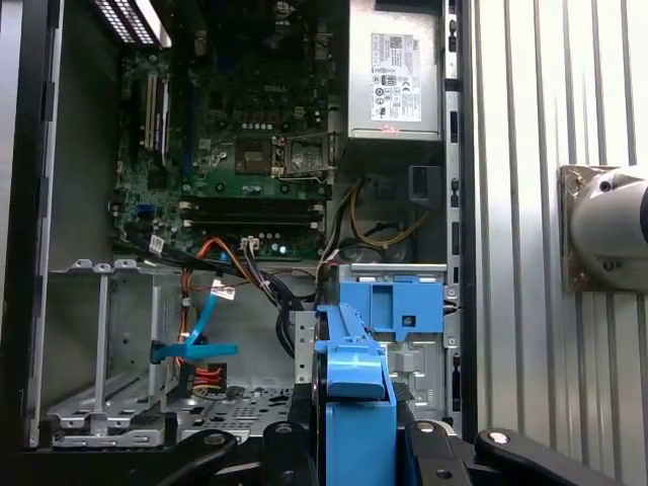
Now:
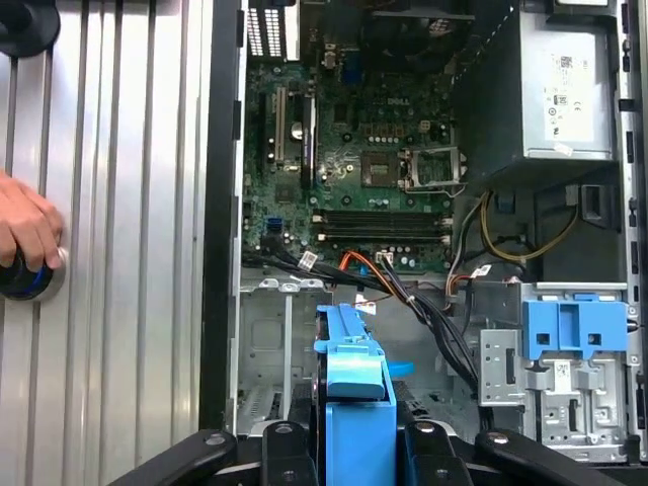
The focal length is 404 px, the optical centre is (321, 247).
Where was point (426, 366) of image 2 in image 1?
hidden
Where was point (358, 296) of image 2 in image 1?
[216, 281]
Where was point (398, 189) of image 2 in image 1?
[272, 176]
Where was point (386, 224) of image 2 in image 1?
[256, 210]
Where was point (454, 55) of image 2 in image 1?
[313, 39]
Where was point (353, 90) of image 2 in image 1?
[229, 77]
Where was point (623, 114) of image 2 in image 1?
[447, 94]
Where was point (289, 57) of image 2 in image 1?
[162, 44]
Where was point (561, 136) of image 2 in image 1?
[388, 116]
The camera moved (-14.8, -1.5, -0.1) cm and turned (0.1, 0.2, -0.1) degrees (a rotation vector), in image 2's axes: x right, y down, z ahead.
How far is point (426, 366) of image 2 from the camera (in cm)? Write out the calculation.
Match in image 1: hidden, so can't triangulate
Depth ≈ 47.2 cm
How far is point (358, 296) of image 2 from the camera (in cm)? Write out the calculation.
Match in image 1: (216, 281)
Lens distortion: small
Without the rotation = (216, 281) rotated by (-0.1, -0.2, 0.1) degrees = (214, 282)
Parallax in x = 214 - 358 = -144 px
Pixels from centre = 214 - 321 = -107 px
Depth = (focal length * move right - pixels from centre * move ahead) / parallax = (404 * (-14.8) - (-107) * (-0.1)) / (-144) = (-5979.2 - 10.7) / (-144) = -5989.9 / (-144) = 41.6 cm
